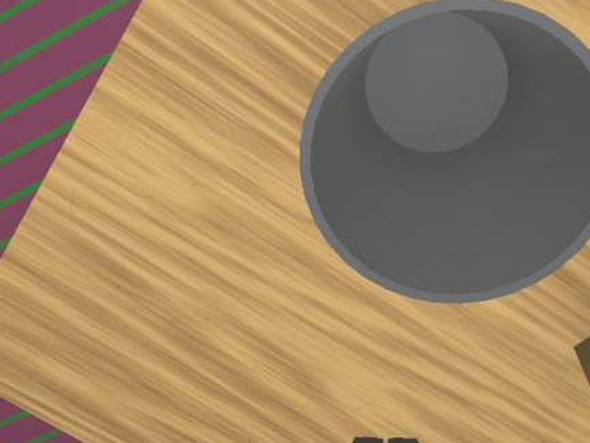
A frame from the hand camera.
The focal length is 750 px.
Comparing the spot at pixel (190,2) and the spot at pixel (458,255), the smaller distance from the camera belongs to the spot at pixel (458,255).
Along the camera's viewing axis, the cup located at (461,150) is 28.7 cm out.
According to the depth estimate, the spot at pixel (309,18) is 28.1 cm from the camera.
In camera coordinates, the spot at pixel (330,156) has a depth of 22.5 cm.
